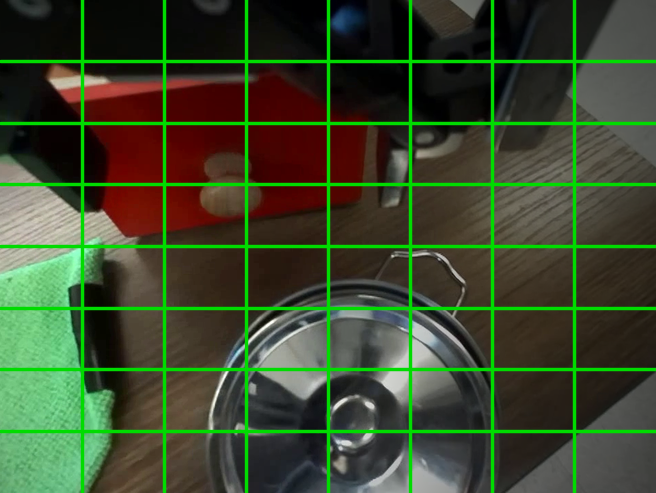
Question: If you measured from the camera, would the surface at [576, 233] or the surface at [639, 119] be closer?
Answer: The surface at [576, 233].

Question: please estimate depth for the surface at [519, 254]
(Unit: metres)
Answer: Approx. 0.243 meters.

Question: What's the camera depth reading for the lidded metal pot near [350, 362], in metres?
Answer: Approx. 0.194 meters.

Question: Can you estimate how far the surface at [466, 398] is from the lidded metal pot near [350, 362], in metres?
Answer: Approx. 0.045 meters.

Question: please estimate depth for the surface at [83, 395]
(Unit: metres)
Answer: Approx. 0.191 meters.

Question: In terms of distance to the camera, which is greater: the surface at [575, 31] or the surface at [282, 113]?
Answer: The surface at [282, 113].

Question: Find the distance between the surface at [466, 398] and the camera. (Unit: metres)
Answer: Approx. 0.186 meters.

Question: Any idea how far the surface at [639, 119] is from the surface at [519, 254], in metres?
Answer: Approx. 1.313 meters.

